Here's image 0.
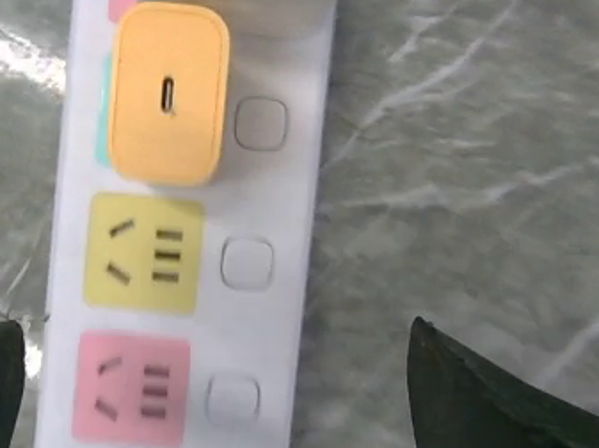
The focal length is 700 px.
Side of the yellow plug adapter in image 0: left.
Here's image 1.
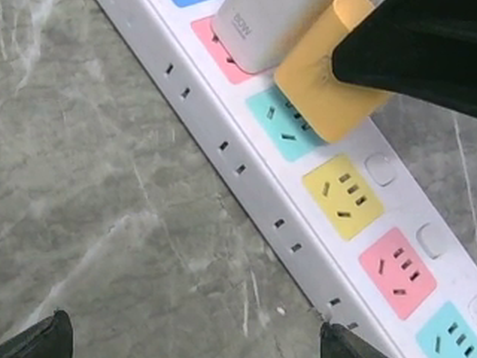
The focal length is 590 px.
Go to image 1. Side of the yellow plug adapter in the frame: right.
